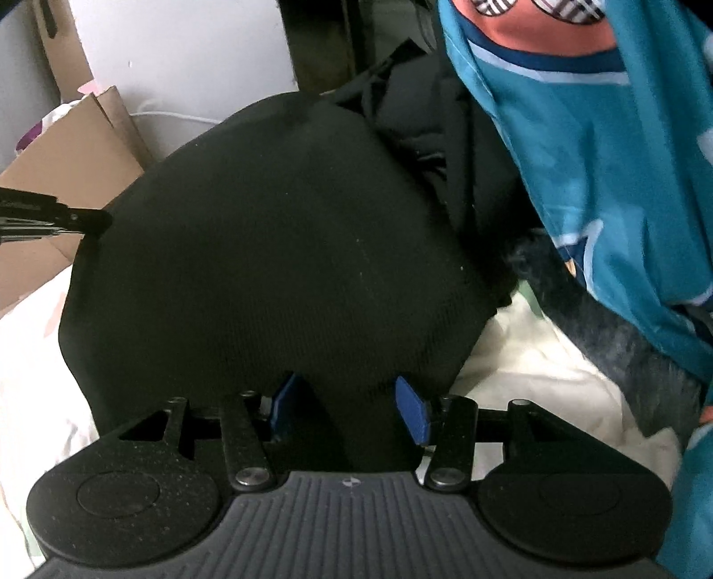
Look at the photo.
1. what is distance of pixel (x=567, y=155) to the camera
14.4 cm.
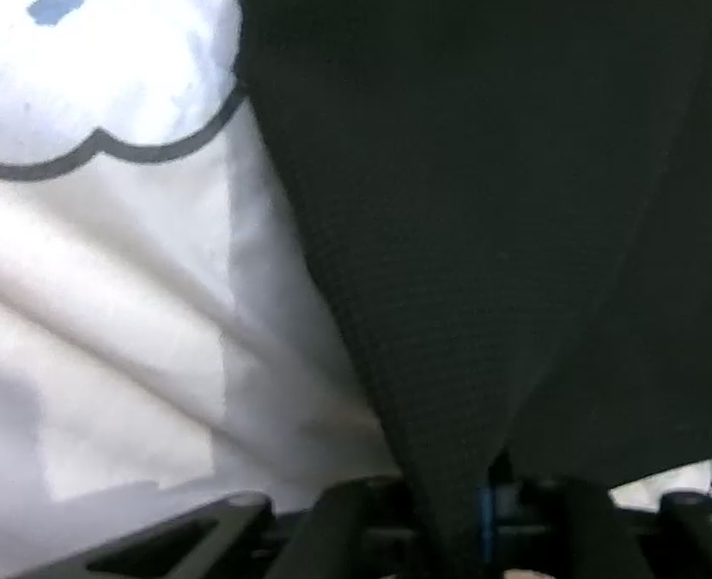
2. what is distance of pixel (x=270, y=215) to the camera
14.1 cm.
